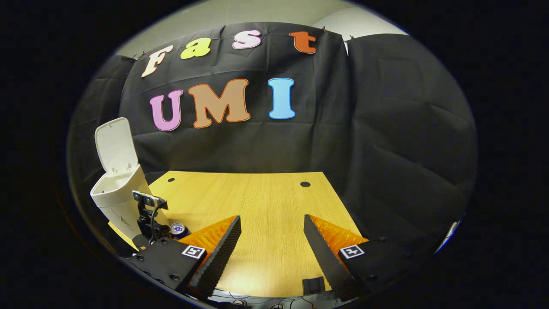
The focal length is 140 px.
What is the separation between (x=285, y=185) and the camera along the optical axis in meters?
0.814

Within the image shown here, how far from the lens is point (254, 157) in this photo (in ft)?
3.054

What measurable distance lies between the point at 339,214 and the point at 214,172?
82.5 cm

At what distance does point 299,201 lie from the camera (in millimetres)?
673

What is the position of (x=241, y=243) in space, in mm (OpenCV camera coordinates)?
(-107, 294, 412)

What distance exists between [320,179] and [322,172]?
157mm

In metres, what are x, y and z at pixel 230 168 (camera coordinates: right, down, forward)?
(-0.291, -0.002, 0.943)

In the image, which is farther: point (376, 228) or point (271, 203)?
point (376, 228)

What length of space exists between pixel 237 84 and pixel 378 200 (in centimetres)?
126.6

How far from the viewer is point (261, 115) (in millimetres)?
820

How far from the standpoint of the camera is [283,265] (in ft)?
1.102

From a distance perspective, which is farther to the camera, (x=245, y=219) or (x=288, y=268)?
(x=245, y=219)

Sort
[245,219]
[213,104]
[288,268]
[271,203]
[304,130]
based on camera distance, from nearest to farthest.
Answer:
1. [288,268]
2. [245,219]
3. [271,203]
4. [213,104]
5. [304,130]

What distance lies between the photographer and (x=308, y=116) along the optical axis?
0.853m

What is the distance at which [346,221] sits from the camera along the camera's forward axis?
1.703ft

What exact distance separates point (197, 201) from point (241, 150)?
1.527 ft

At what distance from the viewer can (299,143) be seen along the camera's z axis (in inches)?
36.46
